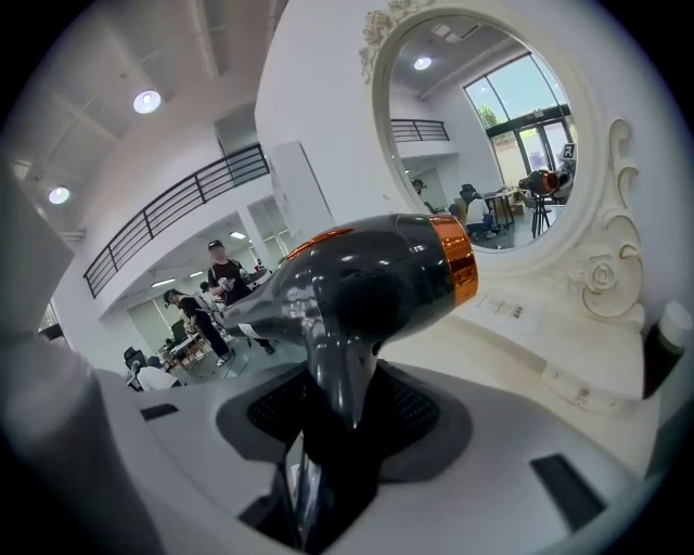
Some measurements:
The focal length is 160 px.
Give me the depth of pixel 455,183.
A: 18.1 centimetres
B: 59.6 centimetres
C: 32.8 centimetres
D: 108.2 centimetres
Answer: C: 32.8 centimetres
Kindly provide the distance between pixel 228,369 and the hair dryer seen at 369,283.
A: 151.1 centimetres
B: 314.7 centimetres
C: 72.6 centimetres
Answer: B: 314.7 centimetres
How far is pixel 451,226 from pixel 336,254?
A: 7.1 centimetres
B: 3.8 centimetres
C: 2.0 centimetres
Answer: A: 7.1 centimetres
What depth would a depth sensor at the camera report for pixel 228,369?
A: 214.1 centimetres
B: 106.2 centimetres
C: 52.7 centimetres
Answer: A: 214.1 centimetres
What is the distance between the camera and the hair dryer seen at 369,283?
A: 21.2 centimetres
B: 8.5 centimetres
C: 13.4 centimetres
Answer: B: 8.5 centimetres
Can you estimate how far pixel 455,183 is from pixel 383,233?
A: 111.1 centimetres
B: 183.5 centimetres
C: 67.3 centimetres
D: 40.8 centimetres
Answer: D: 40.8 centimetres
